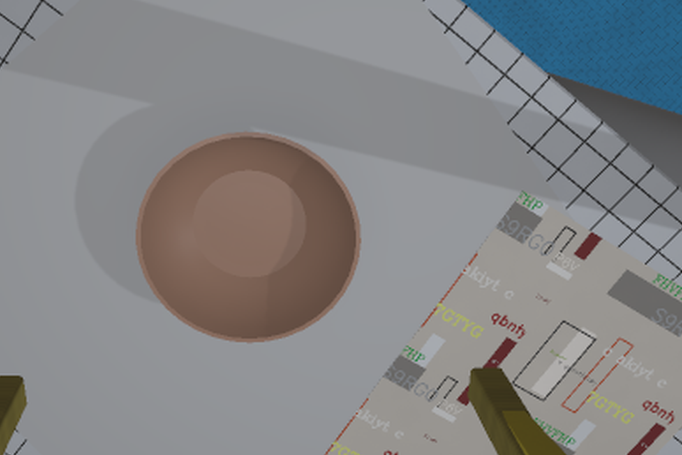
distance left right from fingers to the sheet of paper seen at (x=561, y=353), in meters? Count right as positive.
0.227
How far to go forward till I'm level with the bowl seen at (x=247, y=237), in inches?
11.4
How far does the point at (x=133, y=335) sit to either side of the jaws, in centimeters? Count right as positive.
-8.0
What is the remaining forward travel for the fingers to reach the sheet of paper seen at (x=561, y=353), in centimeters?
28.1
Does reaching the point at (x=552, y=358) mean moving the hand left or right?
right
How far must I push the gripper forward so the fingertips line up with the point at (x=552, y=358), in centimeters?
28.1
